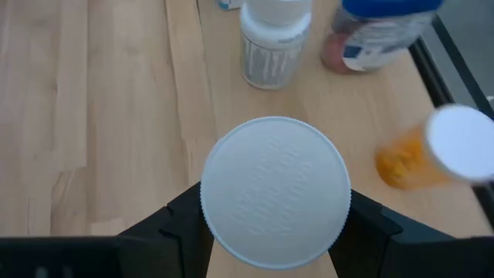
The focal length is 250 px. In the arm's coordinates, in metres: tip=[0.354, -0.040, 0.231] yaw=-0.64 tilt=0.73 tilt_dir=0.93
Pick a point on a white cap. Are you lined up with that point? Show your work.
White cap: at (275, 185)
Where the gripper would land if lowered straight down: (268, 183)
Error right in the image: about -0.001 m
Error up in the image: about -0.007 m
Image right, in the arm's axes = (cos(yaw), sin(yaw)) = (cos(-0.64), sin(-0.64)) = (0.802, -0.597)
Image up, in the arm's axes = (-sin(yaw), cos(yaw)) = (0.597, 0.802)
Move = error right * image right + error up * image up = -0.001 * (0.802, -0.597) + (-0.007) * (0.597, 0.802) = (-0.005, -0.005) m
Goal = tip + move = (0.354, -0.040) + (-0.005, -0.005) = (0.349, -0.045) m
Length of the move = sqrt((-0.005)^2 + (-0.005)^2) = 0.007 m
Lined up (within 0.02 m)? 0.007 < 0.02, so yes
